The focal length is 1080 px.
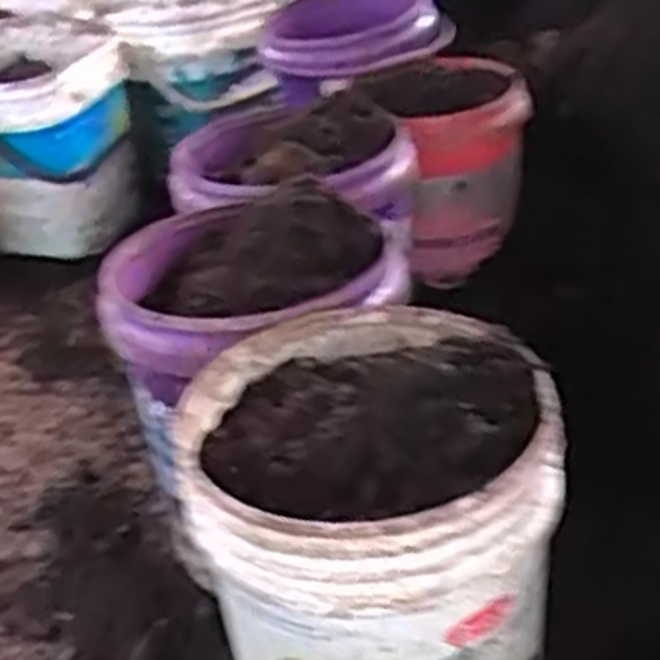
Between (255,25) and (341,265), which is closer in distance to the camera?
(341,265)

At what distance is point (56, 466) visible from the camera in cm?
144.3

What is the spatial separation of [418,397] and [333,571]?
0.174 meters

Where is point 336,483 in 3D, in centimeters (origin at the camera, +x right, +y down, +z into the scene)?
(0.5, 12.1, 84.9)

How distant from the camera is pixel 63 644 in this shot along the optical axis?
116.4cm

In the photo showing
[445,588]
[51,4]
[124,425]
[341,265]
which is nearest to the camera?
[445,588]

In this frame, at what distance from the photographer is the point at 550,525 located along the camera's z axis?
2.793 feet

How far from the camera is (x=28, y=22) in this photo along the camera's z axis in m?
1.944

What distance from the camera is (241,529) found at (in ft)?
2.583

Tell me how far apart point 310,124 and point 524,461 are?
0.716 meters

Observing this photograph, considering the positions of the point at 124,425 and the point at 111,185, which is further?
the point at 111,185

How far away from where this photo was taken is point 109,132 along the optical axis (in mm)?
1861

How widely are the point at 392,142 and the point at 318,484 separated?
1.999 feet

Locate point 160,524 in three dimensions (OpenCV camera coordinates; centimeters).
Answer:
(-20.2, 23.2, 128.8)

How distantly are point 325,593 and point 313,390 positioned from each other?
19.2 centimetres

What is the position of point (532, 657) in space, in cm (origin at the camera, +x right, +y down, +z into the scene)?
(17.4, 28.2, 91.7)

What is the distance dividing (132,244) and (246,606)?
1.495ft

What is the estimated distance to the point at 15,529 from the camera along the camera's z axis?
133.4 cm

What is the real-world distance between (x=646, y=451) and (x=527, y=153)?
644mm

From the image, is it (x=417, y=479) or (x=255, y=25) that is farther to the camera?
(x=255, y=25)

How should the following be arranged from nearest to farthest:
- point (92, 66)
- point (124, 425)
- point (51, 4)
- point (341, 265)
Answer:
1. point (341, 265)
2. point (124, 425)
3. point (92, 66)
4. point (51, 4)

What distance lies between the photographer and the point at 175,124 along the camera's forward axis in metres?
1.837

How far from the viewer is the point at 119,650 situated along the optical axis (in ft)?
3.704
